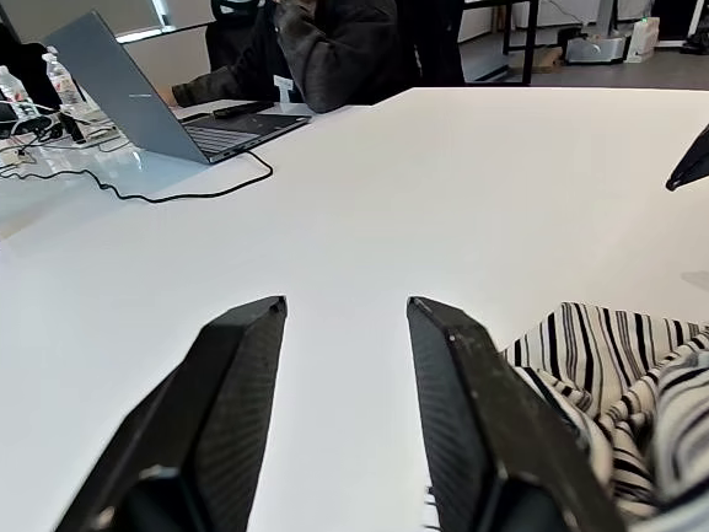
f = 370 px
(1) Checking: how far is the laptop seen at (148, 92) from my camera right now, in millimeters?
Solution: 607 millimeters
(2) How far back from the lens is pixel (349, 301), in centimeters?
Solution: 28.7 centimeters
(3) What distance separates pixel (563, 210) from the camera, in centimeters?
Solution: 33.9 centimeters
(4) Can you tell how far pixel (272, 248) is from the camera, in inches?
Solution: 15.0 inches
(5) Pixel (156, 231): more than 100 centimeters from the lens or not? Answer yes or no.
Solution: no
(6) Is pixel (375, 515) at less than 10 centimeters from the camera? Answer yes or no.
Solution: no
